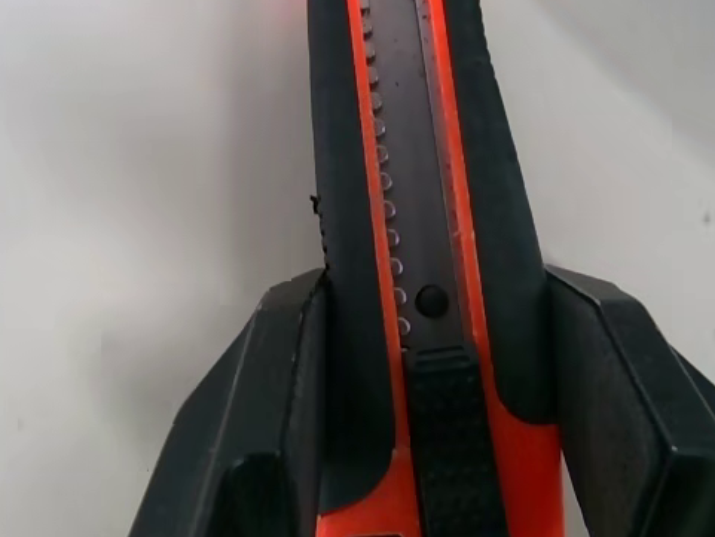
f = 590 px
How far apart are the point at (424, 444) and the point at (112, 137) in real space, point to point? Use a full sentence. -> The straight-line distance between the point at (424, 444) and the point at (112, 137) is 2.9 in.
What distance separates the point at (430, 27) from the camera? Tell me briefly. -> The depth of the point at (430, 27) is 3.9 in.
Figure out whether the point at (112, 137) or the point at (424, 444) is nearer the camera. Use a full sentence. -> Between the point at (424, 444) and the point at (112, 137), the lens is nearest to the point at (424, 444).
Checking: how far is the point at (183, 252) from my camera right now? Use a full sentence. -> The point at (183, 252) appears at a camera distance of 3.9 in.
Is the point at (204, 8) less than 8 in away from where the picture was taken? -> yep
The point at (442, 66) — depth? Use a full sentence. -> Looking through the camera, the point at (442, 66) is about 3.8 in away.
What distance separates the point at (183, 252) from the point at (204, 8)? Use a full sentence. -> In the real scene, the point at (183, 252) and the point at (204, 8) are separated by 1.7 in, point to point.
